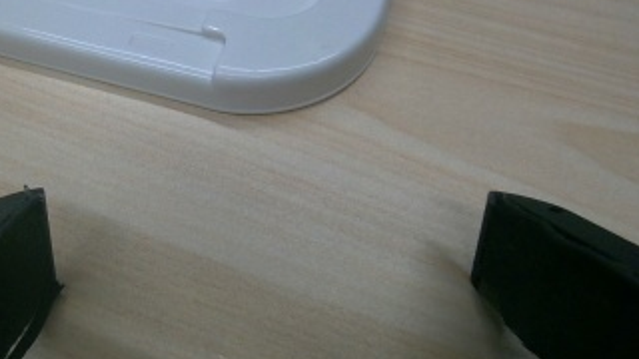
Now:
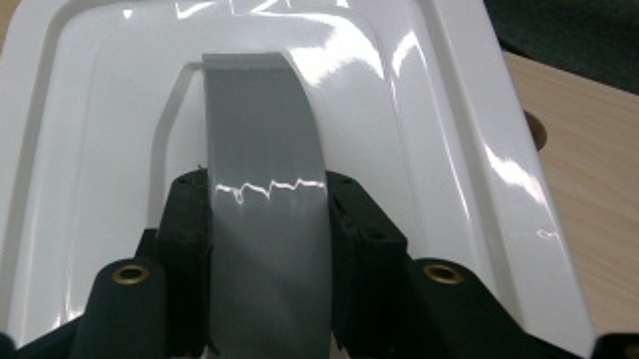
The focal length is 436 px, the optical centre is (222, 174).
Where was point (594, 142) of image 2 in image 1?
out of view
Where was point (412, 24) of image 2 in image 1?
out of view
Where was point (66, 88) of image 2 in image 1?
out of view
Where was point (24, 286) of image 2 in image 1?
out of view
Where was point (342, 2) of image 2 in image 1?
out of view
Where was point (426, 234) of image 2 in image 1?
out of view
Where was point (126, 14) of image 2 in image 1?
out of view
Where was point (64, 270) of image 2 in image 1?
out of view
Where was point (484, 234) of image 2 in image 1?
out of view
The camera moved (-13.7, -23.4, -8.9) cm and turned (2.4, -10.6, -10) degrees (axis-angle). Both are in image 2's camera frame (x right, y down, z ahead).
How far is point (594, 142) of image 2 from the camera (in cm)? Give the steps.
Same point in image 1: out of view, so can't triangulate
Depth by eye ≈ 33.8 cm
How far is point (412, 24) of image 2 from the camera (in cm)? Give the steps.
Same point in image 1: out of view, so can't triangulate
Depth by eye ≈ 15.8 cm
